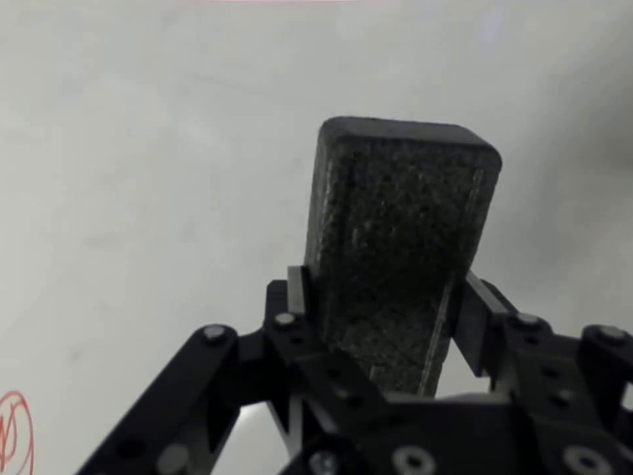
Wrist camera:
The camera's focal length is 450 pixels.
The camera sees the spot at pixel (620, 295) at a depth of 28.4 cm.
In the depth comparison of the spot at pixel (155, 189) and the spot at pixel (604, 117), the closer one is the spot at pixel (604, 117).
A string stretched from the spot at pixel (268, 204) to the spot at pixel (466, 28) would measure 18.5 cm.
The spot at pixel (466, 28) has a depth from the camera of 32.2 cm.
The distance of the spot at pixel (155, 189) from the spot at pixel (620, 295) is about 32.4 cm.
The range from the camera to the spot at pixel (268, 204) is 33.1 cm.
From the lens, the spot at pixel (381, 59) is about 33.2 cm away.
